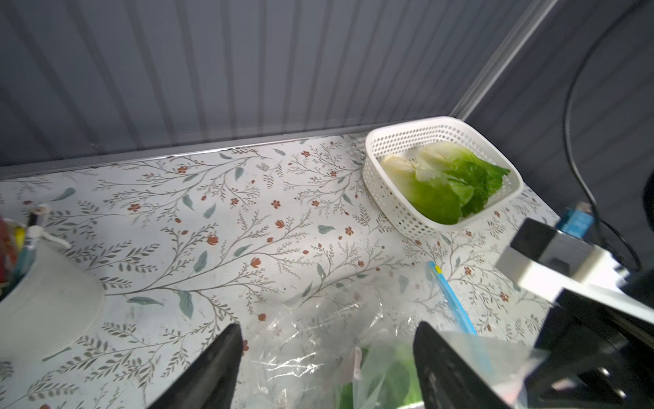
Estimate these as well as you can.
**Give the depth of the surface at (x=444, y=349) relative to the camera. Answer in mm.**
77 mm

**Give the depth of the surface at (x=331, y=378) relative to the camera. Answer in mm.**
294 mm

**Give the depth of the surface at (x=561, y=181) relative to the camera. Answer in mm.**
627 mm

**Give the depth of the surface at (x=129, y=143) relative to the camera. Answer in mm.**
407 mm

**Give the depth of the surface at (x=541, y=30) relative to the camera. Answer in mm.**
602 mm

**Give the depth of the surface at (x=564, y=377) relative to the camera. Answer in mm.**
172 mm

